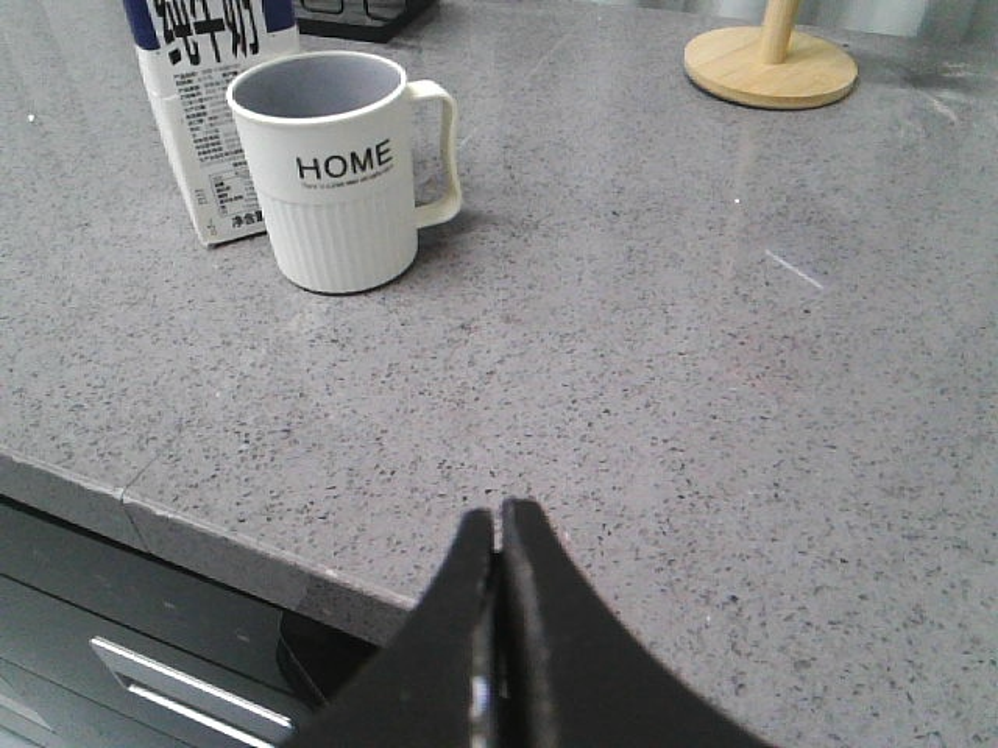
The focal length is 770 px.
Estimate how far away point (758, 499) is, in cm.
29.6
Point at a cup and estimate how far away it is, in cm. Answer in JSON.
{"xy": [300, 105], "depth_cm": 39.1}
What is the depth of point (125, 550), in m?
0.35
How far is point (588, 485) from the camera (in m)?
0.30
